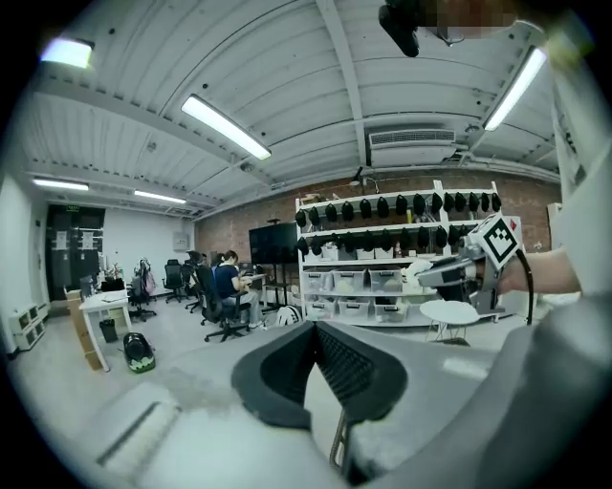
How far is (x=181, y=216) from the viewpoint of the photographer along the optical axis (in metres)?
3.53

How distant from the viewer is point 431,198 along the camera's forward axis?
1.52 meters

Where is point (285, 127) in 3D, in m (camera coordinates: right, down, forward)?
(-0.347, -1.646, 1.577)

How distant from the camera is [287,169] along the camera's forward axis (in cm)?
265.6

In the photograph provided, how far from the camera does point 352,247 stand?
1816 mm

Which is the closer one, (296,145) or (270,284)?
(296,145)

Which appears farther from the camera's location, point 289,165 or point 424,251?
point 289,165

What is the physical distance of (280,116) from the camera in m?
1.39

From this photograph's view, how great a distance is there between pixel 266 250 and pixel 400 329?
248.9 centimetres

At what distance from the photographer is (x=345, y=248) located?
1861 millimetres

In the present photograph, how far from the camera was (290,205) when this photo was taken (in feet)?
9.45

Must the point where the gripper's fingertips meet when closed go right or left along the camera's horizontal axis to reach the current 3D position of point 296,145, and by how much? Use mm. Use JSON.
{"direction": "left", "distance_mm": 237}

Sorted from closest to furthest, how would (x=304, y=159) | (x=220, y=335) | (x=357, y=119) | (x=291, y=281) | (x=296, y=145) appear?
(x=357, y=119) < (x=220, y=335) < (x=296, y=145) < (x=304, y=159) < (x=291, y=281)

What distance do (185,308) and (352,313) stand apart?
3662 mm

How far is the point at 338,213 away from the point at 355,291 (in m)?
1.32

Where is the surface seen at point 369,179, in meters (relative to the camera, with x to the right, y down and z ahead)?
(0.851, -1.043, 1.909)

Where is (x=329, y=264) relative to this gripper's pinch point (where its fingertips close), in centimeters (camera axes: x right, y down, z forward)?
(23.9, 14.0, 185.0)

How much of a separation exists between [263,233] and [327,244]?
50.47 inches

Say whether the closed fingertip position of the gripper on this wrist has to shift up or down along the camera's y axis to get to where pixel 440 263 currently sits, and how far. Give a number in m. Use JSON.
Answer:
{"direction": "up", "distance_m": 0.027}

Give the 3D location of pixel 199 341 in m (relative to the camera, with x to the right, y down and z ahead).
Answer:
(-1.572, 1.288, 1.522)

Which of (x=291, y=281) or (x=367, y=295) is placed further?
(x=291, y=281)

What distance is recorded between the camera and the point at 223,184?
9.606 ft

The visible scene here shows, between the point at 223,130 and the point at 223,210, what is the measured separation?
295.6cm

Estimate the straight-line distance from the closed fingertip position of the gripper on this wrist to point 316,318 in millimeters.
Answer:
2082

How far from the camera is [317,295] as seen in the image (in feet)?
6.83

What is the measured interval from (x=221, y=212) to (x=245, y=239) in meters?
1.35

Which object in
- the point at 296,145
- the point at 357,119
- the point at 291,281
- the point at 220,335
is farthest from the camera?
the point at 291,281
